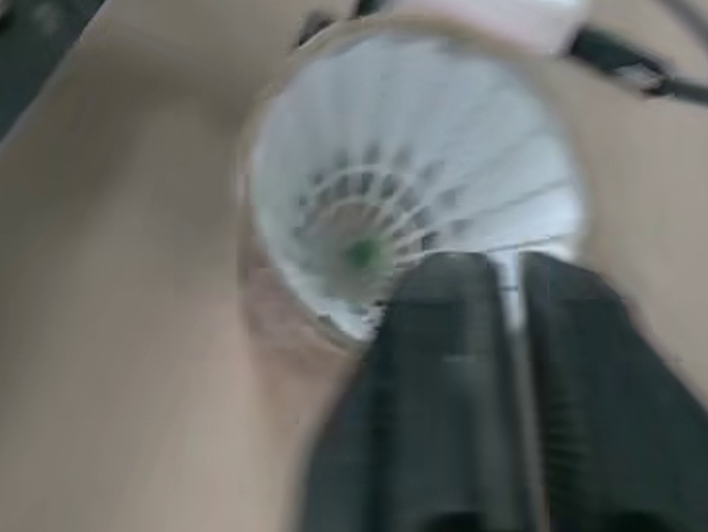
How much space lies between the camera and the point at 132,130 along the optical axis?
0.292 m

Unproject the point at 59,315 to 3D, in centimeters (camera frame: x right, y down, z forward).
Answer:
(-9.0, 1.5, 24.7)

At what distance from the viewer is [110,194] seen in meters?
0.275

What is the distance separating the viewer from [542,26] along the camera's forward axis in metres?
0.170

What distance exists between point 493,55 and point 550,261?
0.307 ft

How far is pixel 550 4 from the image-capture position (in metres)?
0.166

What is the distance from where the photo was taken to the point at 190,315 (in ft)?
0.852

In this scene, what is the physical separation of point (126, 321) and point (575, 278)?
197mm

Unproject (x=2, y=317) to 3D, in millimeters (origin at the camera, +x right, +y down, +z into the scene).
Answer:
(-105, 15, 241)

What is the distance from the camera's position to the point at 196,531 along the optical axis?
226 millimetres

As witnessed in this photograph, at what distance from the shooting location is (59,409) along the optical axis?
0.762 feet

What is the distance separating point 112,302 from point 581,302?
20.5 cm

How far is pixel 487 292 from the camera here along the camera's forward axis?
78mm

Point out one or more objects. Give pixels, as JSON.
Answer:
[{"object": "white shuttlecock", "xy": [407, 178]}]
